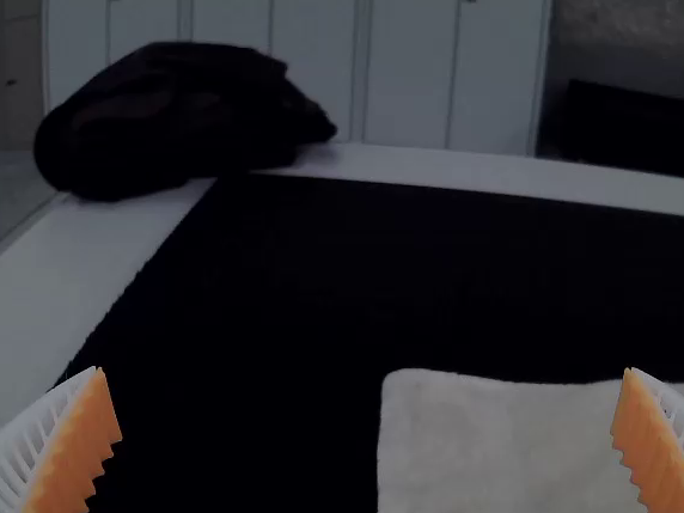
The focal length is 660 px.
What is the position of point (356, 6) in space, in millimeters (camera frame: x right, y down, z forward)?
(68, -1350, 3320)

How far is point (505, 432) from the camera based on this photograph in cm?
41.5

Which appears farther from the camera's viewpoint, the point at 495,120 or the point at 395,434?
the point at 495,120

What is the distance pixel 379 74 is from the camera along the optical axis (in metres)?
3.48

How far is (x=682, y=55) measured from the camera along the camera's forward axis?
3.66 meters

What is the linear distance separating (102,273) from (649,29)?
13.209 ft

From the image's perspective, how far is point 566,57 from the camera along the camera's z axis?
149.51 inches

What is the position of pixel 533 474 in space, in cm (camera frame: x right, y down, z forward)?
(11.8, 13.4, 37.5)

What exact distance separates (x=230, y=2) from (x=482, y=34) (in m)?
1.40

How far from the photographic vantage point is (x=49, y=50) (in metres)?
3.60

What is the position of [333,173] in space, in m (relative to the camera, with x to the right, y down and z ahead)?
(-0.013, -0.119, 0.952)

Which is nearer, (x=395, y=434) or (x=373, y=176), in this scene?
(x=395, y=434)

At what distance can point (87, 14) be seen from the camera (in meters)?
3.48

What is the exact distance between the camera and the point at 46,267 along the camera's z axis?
64.3 cm

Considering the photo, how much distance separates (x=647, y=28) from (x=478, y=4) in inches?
51.63

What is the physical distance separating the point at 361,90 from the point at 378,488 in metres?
3.34

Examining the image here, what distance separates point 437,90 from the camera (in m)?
3.49

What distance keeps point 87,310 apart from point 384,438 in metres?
0.31

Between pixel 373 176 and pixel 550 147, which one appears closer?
pixel 373 176

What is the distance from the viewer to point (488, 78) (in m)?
3.42

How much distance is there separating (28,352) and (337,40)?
319.2 centimetres

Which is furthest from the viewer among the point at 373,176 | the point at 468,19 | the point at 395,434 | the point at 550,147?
the point at 550,147

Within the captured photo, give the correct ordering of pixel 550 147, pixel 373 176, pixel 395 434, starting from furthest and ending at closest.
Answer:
pixel 550 147
pixel 373 176
pixel 395 434
